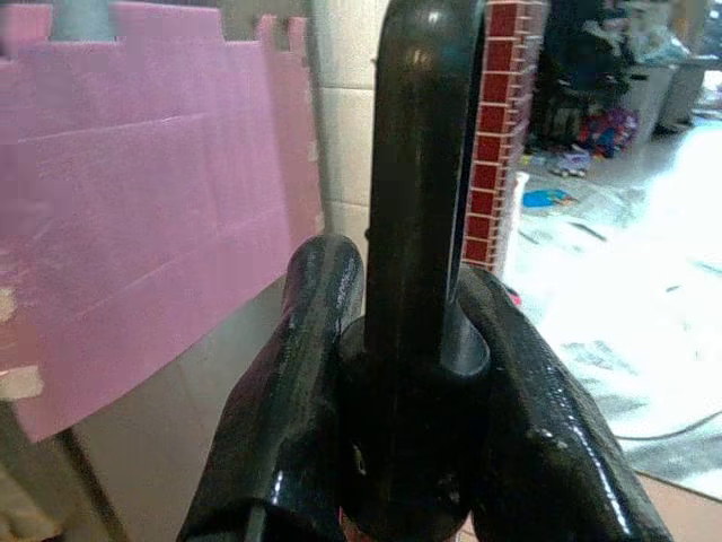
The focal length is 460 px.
I want the depth gap: how far behind the spot at pixel (255, 210) is the spot at pixel (481, 206)?
[A] 9.4 centimeters [B] 13.7 centimeters [C] 6.5 centimeters [D] 19.9 centimeters
B
Depth of the spot at pixel (500, 201) from the viewer?
[A] 82.3 centimeters [B] 40.7 centimeters [C] 166.2 centimeters
A
Does the spot at pixel (43, 373) fall at a range of less than 30 centimeters from the camera?
[A] No [B] Yes
A
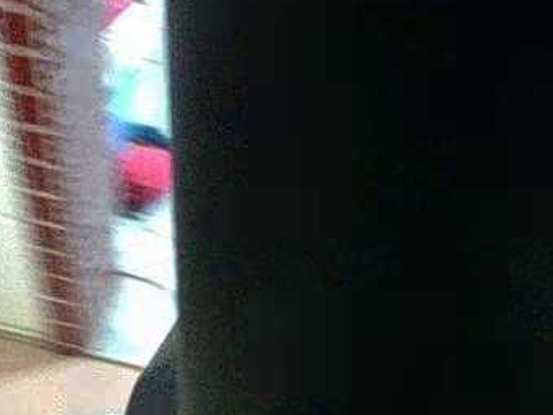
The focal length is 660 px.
Depth of the spot at pixel (535, 188) from the viewer?
[A] 3.7 centimeters [B] 6.2 centimeters
B
Does the spot at pixel (270, 227) fall at a range of less than 8 centimeters from the camera?
[A] No [B] Yes
B
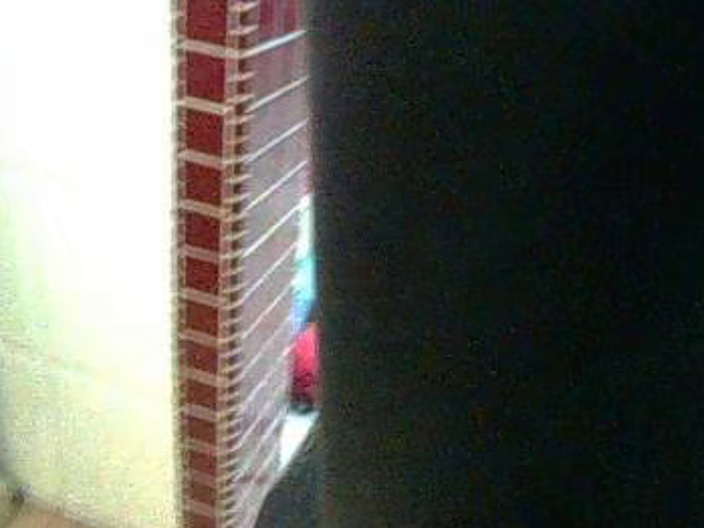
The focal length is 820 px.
Depth of the spot at pixel (680, 15) from the viewer?
[A] 6.0 centimeters [B] 13.1 centimeters
A
Does the spot at pixel (69, 363) fall at a range of less than 40 centimeters from the camera?
[A] No [B] Yes
A
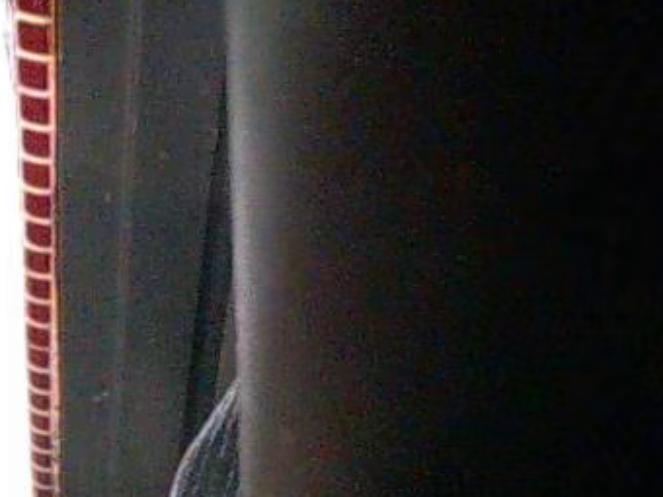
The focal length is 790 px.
Depth of the spot at pixel (192, 240) from the viewer?
[A] 14.5 centimeters [B] 70.5 centimeters [C] 41.6 centimeters [D] 24.6 centimeters
C
Does the spot at pixel (350, 303) fall at a range of less than 9.5 centimeters from the camera?
[A] No [B] Yes
B
